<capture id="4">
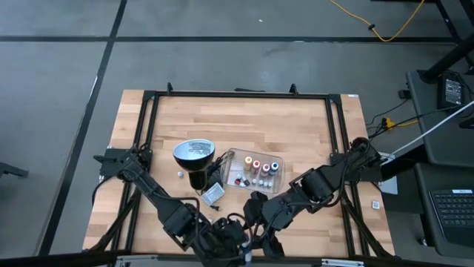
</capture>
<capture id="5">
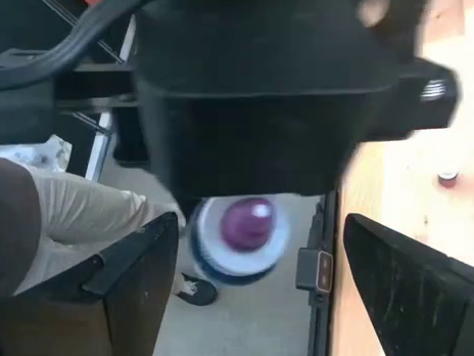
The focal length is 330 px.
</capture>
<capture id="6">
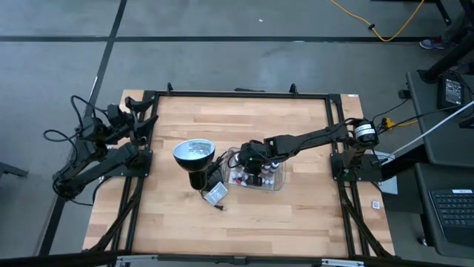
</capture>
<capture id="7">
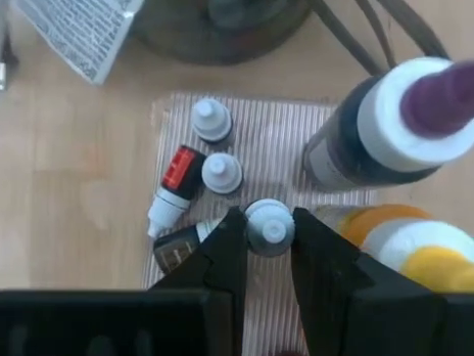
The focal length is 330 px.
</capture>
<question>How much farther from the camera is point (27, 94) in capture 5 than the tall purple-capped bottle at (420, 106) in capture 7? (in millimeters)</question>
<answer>26 mm.</answer>
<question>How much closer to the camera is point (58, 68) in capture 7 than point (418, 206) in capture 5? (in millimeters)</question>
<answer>190 mm.</answer>
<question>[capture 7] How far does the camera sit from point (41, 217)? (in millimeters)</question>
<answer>187 mm.</answer>
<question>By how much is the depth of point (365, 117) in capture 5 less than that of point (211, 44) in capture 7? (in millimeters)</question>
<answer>111 mm.</answer>
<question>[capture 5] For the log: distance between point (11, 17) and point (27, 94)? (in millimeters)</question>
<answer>2235 mm.</answer>
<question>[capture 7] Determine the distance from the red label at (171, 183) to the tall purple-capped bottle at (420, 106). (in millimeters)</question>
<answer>114 mm.</answer>
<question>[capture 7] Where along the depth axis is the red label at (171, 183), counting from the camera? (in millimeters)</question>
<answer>162 mm.</answer>
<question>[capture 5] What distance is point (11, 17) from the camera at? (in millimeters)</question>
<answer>1798 mm.</answer>
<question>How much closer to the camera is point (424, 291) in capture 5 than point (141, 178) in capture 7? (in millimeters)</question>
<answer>116 mm.</answer>
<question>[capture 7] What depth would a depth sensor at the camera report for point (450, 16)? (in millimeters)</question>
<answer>185 mm.</answer>
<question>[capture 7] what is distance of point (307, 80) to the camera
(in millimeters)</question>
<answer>185 mm.</answer>
